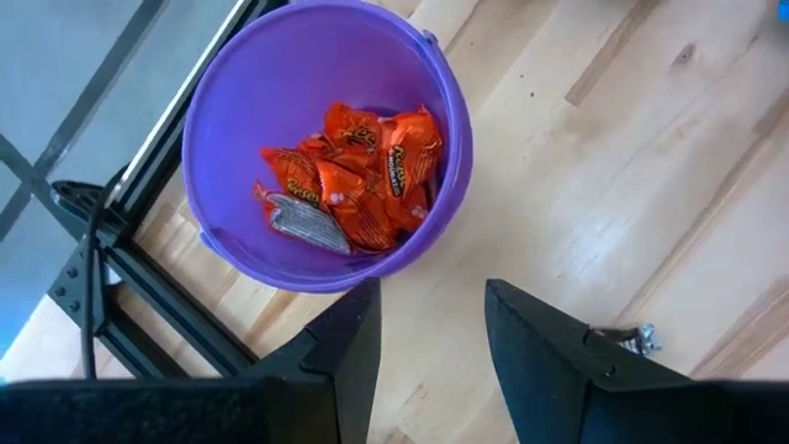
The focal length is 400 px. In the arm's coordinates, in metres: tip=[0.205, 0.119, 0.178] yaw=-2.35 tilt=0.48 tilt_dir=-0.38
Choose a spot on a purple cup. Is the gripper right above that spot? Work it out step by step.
Purple cup: pixel (253, 93)
Where the gripper would land: (464, 274)
Gap right in the image ~ -0.117 m
Gap up in the image ~ 0.108 m
Image right, in the arm's axes = (cos(yaw), sin(yaw)) = (cos(-2.35), sin(-2.35)) = (-0.703, -0.711)
Image up, in the arm's axes = (-sin(yaw), cos(yaw)) = (0.711, -0.703)
Move = gap right * image right + gap up * image up = -0.117 * (-0.703, -0.711) + 0.108 * (0.711, -0.703) = (0.159, 0.007) m
Target = tip + move = (0.205, 0.119) + (0.159, 0.007) = (0.364, 0.126) m
Length of the move = sqrt(0.159**2 + 0.007**2) = 0.159 m
Lined up (within 0.02 m)? 0.159 >= 0.02, so no
